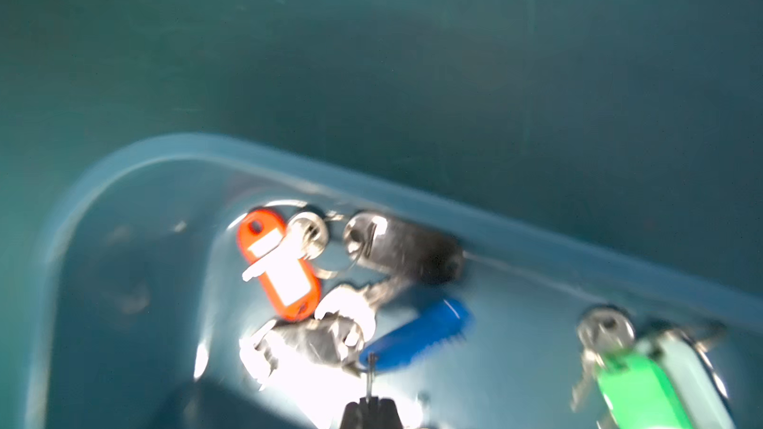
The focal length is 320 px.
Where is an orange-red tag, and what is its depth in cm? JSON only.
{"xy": [288, 278], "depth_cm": 13.9}
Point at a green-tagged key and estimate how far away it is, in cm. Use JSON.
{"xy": [647, 410], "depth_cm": 12.2}
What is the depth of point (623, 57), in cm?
11.7
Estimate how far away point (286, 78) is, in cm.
13.5
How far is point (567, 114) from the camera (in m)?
0.122
